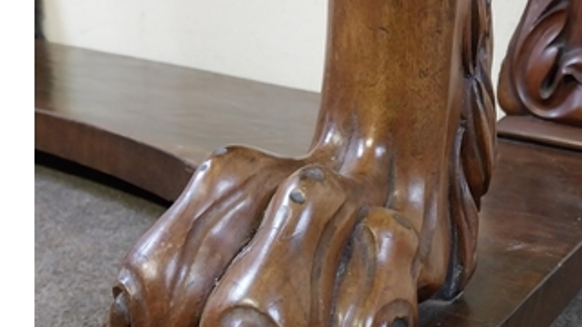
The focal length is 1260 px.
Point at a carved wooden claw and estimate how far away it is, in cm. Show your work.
Location: (272, 284)
Opposite edges: (116, 291), (417, 280)
Span in the image = √((417 - 116)² + (291 - 280)²) = 301 px
Physical span ≈ 12.0 cm
Depth = focal length × physical span / span in the image = 1260 × 12.0 / 301 = 50.2 cm
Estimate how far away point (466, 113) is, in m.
0.575
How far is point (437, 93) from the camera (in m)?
0.547
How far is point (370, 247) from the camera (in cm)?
50.9
